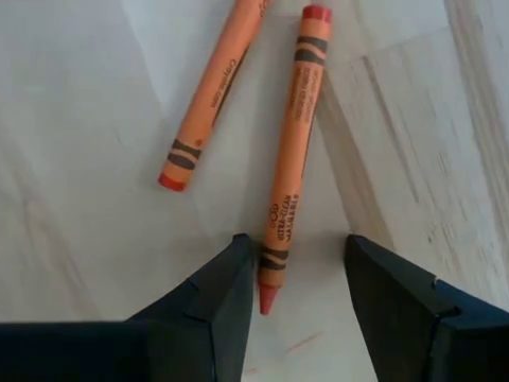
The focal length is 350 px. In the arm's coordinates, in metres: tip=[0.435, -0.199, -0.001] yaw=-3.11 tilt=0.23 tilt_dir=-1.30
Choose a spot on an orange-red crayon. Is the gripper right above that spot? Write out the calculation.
Orange-red crayon: pixel (316, 17)
Where the gripper would land: (306, 249)
Error right in the picture: about 0.001 m
Error up in the picture: about 0.067 m
Picture right, in the arm's axes = (cos(yaw), sin(yaw)) = (cos(-3.11), sin(-3.11)) = (-1.000, -0.032)
Picture up, in the arm's axes = (-sin(yaw), cos(yaw)) = (0.032, -1.000)
Move = error right * picture right + error up * picture up = 0.001 * (-1.000, -0.032) + 0.067 * (0.032, -1.000) = (0.001, -0.067) m
New position = tip + move = (0.435, -0.199) + (0.001, -0.067) = (0.436, -0.266) m
Distance to move = sqrt(0.001^2 + (-0.067)^2) = 0.067 m
Lined up (within 0.02 m)? 0.067 >= 0.02, so no
